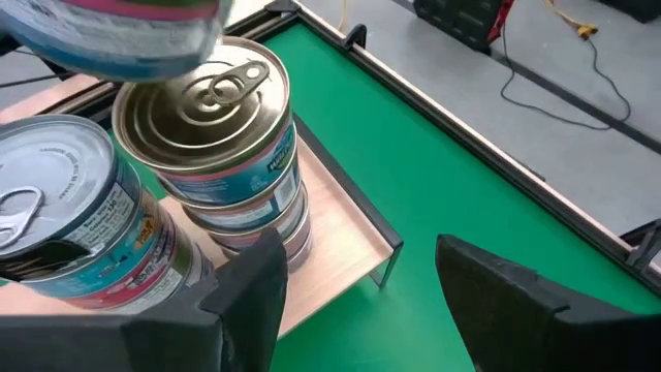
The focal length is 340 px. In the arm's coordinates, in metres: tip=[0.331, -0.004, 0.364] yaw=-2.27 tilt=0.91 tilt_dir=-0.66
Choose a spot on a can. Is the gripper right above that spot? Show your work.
Can: at (202, 124)
Where the gripper would land: (359, 354)
Offset right in the picture ~ -0.076 m
Offset up in the picture ~ 0.069 m
Picture right, in the arm's axes = (cos(yaw), sin(yaw)) = (cos(-2.27), sin(-2.27)) = (-0.644, -0.765)
Picture up, in the arm's axes = (-sin(yaw), cos(yaw)) = (0.765, -0.644)
Move = offset right * picture right + offset up * picture up = -0.076 * (-0.644, -0.765) + 0.069 * (0.765, -0.644) = (0.102, 0.014) m
New position = tip + move = (0.331, -0.004) + (0.102, 0.014) = (0.433, 0.010) m
Length of the move = sqrt(0.102**2 + 0.014**2) = 0.103 m
Lined up (within 0.02 m)? 0.103 >= 0.02, so no
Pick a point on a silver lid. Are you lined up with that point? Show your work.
Silver lid: at (56, 146)
Where the gripper would land: (359, 354)
Offset right in the picture ~ -0.164 m
Offset up in the picture ~ 0.070 m
Picture right, in the arm's axes = (cos(yaw), sin(yaw)) = (cos(-2.27), sin(-2.27)) = (-0.644, -0.765)
Picture up, in the arm's axes = (-sin(yaw), cos(yaw)) = (0.765, -0.644)
Move = offset right * picture right + offset up * picture up = -0.164 * (-0.644, -0.765) + 0.070 * (0.765, -0.644) = (0.159, 0.080) m
New position = tip + move = (0.331, -0.004) + (0.159, 0.080) = (0.490, 0.076) m
Length of the move = sqrt(0.159**2 + 0.080**2) = 0.178 m
Lined up (within 0.02 m)? 0.178 >= 0.02, so no
